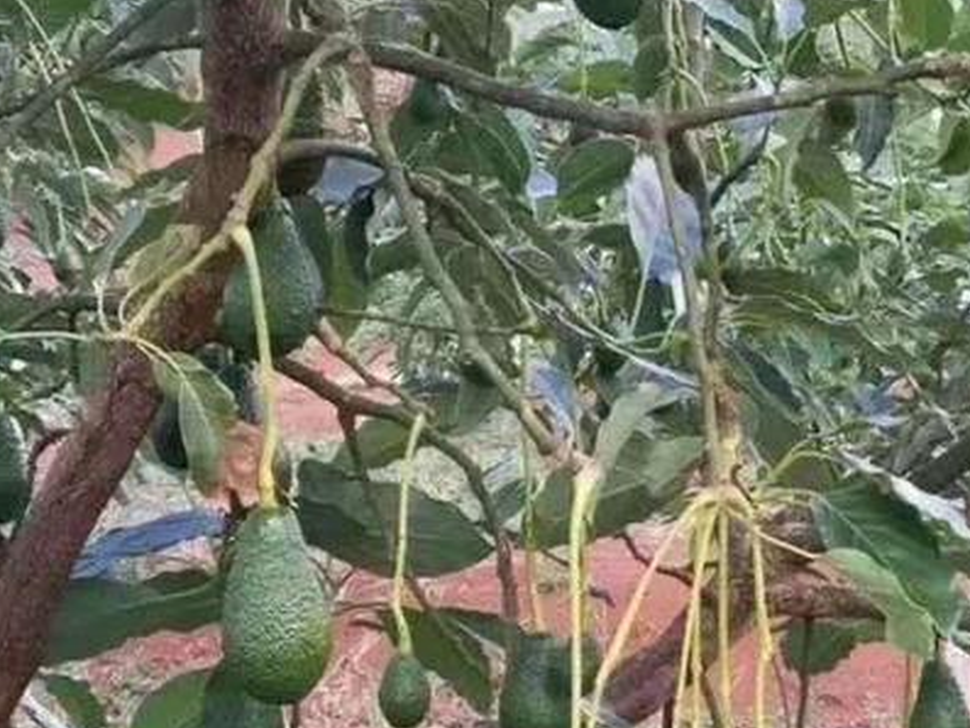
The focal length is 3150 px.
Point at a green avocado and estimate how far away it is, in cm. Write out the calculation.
Position in the image: (274, 611)
Edges: (267, 511), (282, 704)
Apparent span = sqrt((282 - 267)^2 + (704 - 511)^2) = 194 px
Real span: about 9.1 cm
Depth = focal length * real span / apparent span = 3150 * 9.1 / 194 = 147.8 cm
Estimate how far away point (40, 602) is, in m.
1.984
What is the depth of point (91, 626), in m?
2.004
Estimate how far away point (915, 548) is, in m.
1.585
